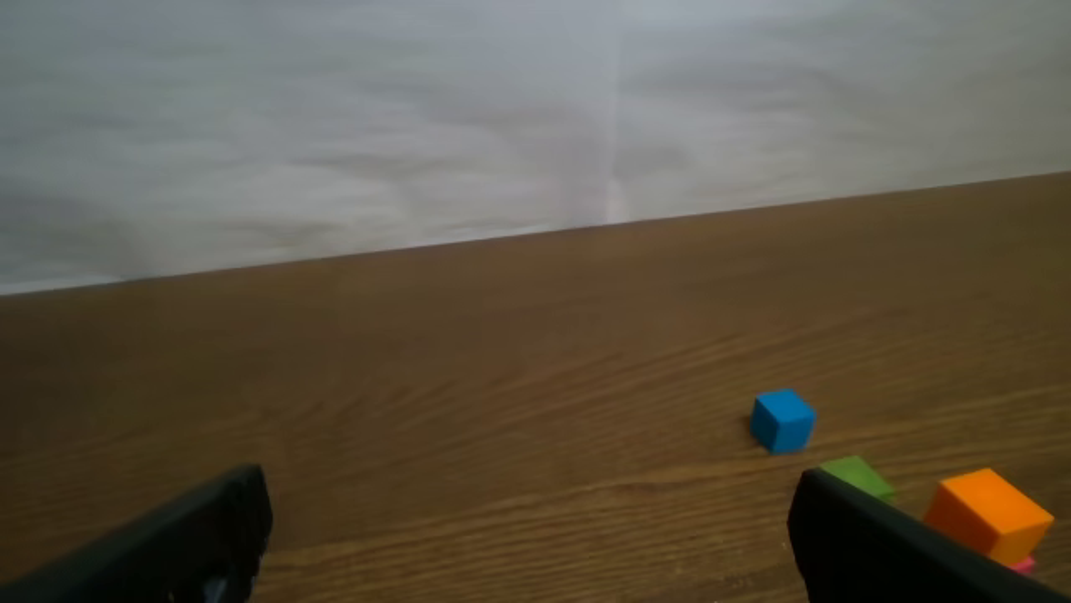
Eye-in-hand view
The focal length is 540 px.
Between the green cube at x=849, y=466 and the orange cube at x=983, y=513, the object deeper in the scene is the green cube.
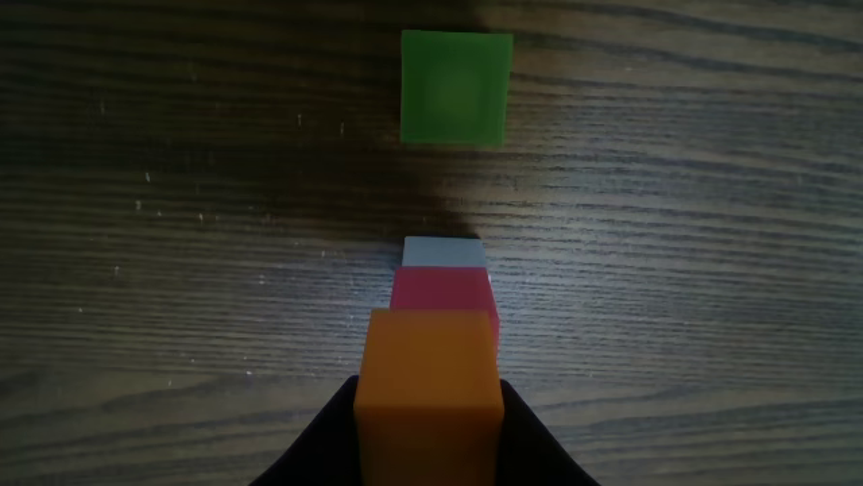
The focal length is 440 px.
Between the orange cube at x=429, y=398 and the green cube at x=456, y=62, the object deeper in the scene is the green cube.
